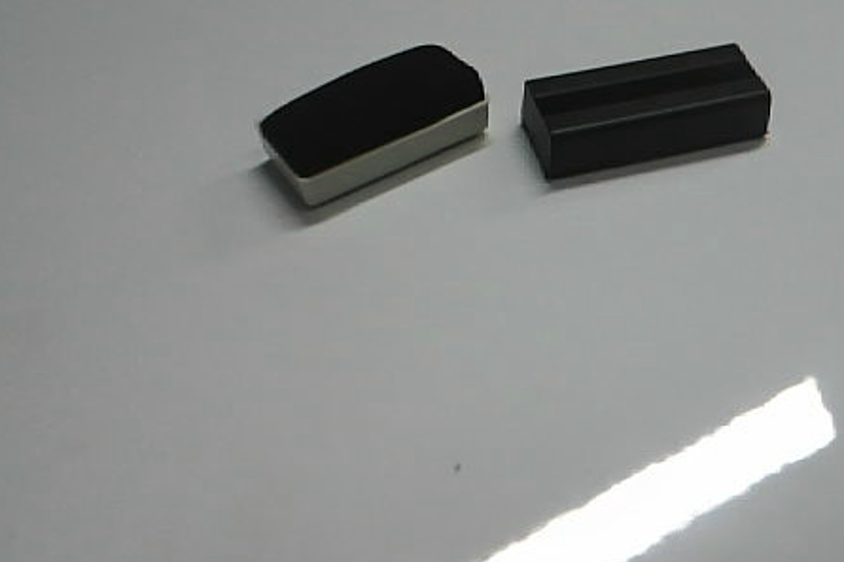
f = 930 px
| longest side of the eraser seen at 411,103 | 116 millimetres |
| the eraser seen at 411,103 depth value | 487 millimetres |
